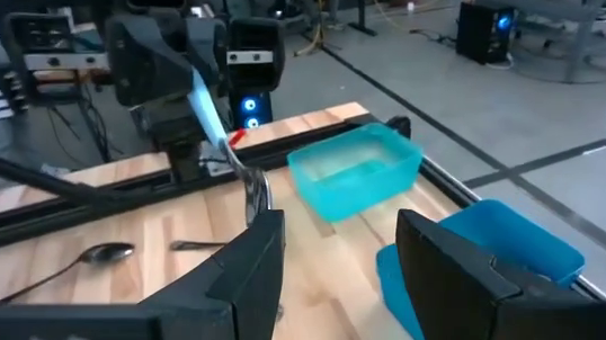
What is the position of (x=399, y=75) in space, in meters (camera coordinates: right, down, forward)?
(0.853, -0.832, 3.200)

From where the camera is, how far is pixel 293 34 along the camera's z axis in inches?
175.25

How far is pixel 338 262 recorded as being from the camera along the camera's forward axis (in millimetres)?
474

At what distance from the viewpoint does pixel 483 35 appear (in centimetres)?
310.3

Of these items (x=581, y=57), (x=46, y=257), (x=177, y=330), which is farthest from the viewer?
(x=581, y=57)

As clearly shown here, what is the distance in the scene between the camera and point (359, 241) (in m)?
0.501

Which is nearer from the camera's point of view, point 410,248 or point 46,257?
point 410,248

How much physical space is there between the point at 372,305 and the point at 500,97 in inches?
107.11

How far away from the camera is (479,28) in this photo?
3.126m

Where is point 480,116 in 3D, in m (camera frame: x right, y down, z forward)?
(1.211, -0.365, 2.446)

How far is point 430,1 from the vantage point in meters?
4.799

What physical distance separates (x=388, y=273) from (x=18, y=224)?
0.585m

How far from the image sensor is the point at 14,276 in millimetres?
517

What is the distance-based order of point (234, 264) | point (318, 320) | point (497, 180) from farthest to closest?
point (497, 180) → point (318, 320) → point (234, 264)

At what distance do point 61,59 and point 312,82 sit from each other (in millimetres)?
3110

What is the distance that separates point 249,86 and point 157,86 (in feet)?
0.328

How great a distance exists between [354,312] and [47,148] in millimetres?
1665

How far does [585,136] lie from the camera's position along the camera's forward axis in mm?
2106

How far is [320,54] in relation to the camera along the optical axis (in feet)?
12.916

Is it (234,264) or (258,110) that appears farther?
(258,110)

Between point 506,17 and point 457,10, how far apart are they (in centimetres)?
176.7

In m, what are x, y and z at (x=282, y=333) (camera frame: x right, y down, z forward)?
(-0.022, 0.178, 0.400)

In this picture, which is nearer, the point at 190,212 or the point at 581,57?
the point at 190,212
